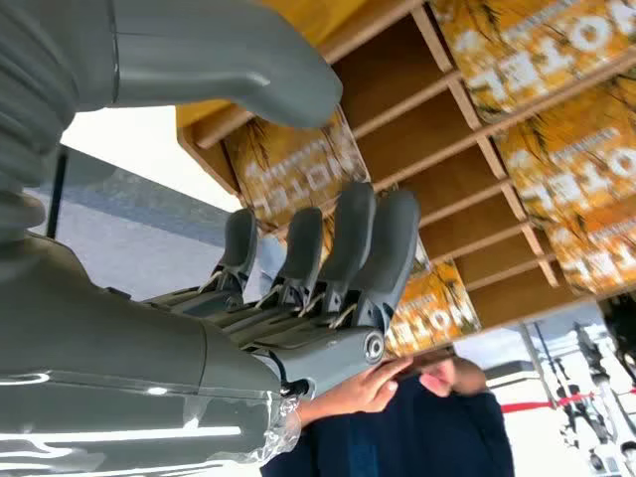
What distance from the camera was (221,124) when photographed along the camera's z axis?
16.8 cm

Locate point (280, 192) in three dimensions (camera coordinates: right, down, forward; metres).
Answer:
(-0.015, -0.018, 0.179)

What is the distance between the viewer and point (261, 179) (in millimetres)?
181

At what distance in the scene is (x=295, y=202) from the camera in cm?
17.7

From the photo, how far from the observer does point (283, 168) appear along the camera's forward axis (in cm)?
17.7

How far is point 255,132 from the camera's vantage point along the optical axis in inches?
7.10

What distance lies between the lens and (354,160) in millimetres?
166

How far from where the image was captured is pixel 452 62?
15.4cm

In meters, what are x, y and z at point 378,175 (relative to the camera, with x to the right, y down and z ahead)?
(0.024, -0.025, 0.176)

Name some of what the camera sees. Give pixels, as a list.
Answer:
- cards [599,149]

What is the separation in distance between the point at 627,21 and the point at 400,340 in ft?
0.540

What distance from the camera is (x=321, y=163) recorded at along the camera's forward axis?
17.1 centimetres
